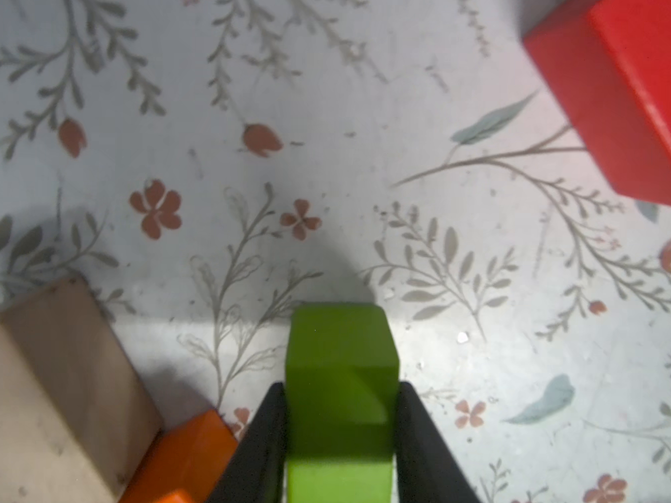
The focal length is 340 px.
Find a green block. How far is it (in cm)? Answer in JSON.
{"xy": [340, 355], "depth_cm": 8.8}
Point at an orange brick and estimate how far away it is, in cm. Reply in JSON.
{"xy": [180, 470], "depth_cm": 9.9}
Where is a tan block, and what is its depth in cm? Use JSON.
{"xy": [27, 382], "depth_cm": 8.6}
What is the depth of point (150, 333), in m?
0.115
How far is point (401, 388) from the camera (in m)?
0.090
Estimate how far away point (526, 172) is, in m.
0.108
